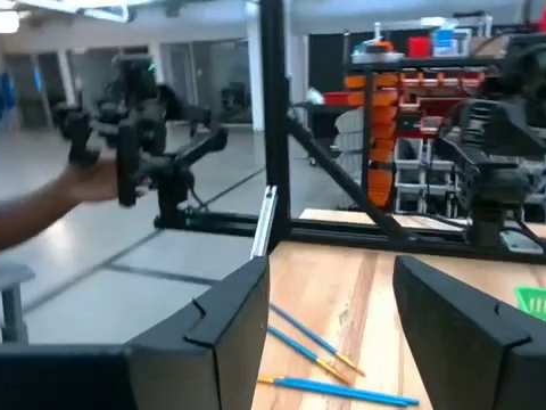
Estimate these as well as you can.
How much distance separates the camera from point (521, 115), in feet? Format: JSON
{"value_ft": 1.3}

How much distance separates the camera from point (97, 236), in feet? Format: JSON
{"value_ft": 9.7}

How much distance separates the camera from point (355, 154), in feet? Format: JSON
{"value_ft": 9.1}

How much distance separates the camera from point (93, 60), in feet? Format: JSON
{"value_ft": 16.4}

How much distance separates the camera from point (415, 111), in feet? Format: JSON
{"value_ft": 7.0}

How much distance separates the camera from point (421, 88), in feet? Format: JSON
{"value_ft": 6.9}

Can you measure point (521, 115) to point (97, 236), in feet? Format: JSON
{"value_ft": 10.1}

